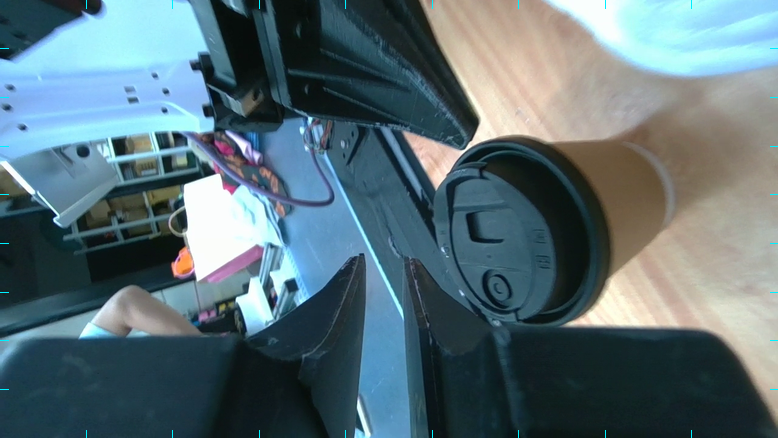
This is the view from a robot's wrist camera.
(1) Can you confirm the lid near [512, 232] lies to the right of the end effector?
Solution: yes
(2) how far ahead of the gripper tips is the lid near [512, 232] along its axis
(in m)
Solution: 0.016 m
